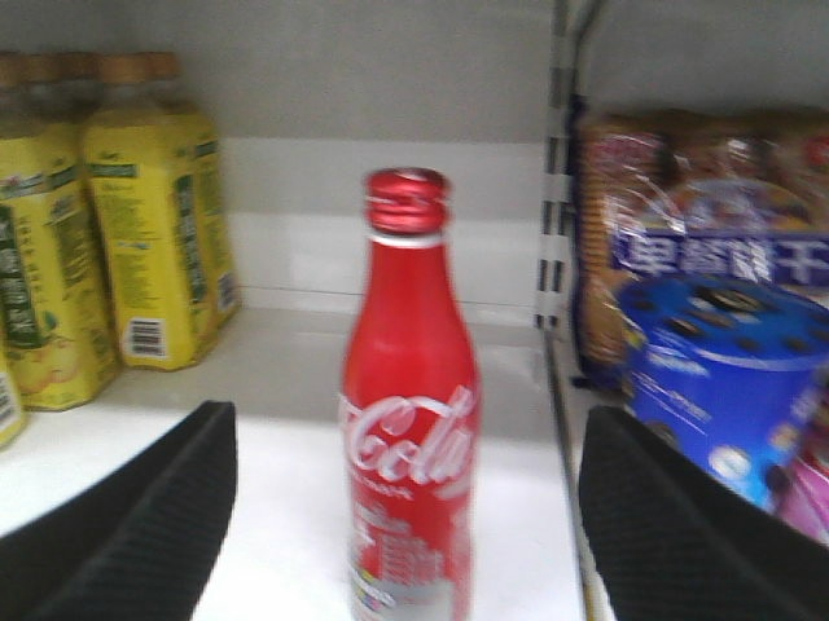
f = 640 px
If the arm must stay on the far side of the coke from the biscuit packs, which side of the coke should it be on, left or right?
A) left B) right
A) left
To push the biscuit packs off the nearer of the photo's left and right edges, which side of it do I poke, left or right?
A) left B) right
A) left
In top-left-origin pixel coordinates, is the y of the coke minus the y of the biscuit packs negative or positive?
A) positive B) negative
A) positive
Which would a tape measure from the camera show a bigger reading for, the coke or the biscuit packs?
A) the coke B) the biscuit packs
B) the biscuit packs
